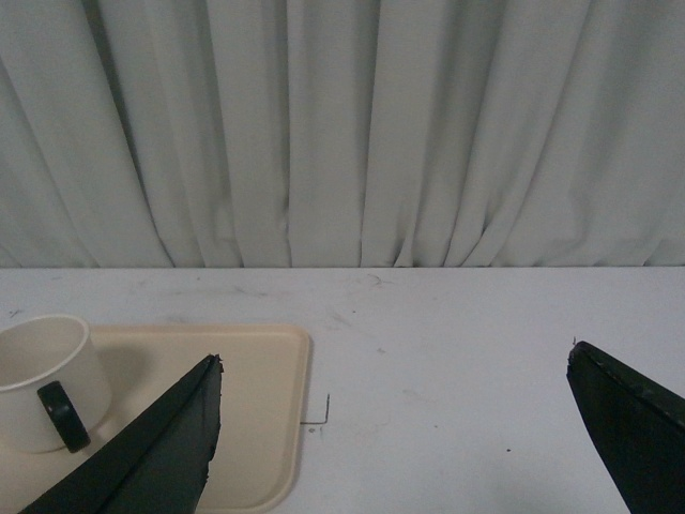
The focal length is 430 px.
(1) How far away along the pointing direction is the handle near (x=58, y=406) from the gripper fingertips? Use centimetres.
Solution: 14.5 cm
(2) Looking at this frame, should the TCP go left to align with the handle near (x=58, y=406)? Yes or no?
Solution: Yes
